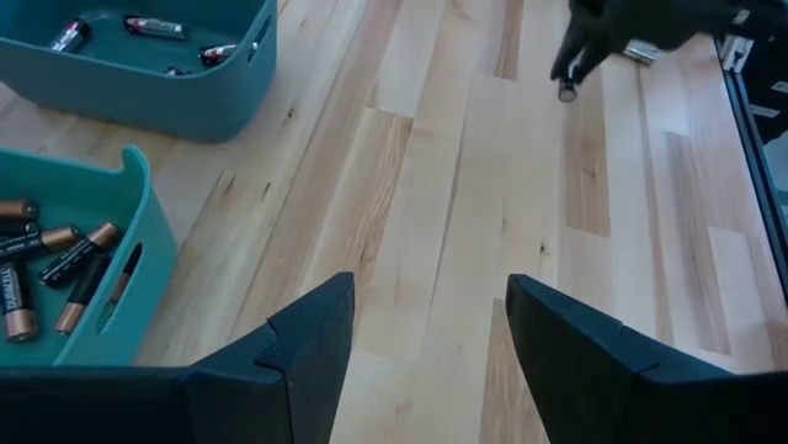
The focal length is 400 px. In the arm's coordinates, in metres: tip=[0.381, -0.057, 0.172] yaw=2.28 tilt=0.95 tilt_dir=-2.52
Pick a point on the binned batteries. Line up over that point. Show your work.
Binned batteries: pixel (49, 267)
Spot straight below the gripper: (382, 407)
Gap right in the picture ~ -0.206 m
Gap up in the picture ~ 0.069 m
Picture right, in the arm's axes = (cos(yaw), sin(yaw)) = (cos(2.28), sin(2.28)) = (-0.651, 0.759)
Picture up, in the arm's axes = (-sin(yaw), cos(yaw)) = (-0.759, -0.651)
Move = gap right * picture right + gap up * picture up = -0.206 * (-0.651, 0.759) + 0.069 * (-0.759, -0.651) = (0.082, -0.201) m
New position = tip + move = (0.381, -0.057) + (0.082, -0.201) = (0.463, -0.258) m
Length of the move = sqrt(0.082**2 + (-0.201)**2) = 0.217 m
Lined up to begin with (within 0.02 m)? 0.217 >= 0.02, so no
